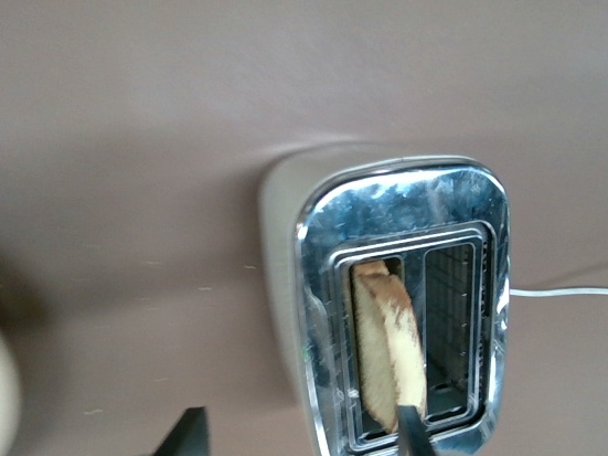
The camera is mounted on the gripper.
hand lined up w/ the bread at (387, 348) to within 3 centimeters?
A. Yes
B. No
B. No
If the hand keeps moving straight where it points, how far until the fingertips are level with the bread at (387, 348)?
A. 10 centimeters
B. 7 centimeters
A. 10 centimeters
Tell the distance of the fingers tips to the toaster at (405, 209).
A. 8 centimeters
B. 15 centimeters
B. 15 centimeters
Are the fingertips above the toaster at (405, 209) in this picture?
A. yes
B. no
B. no
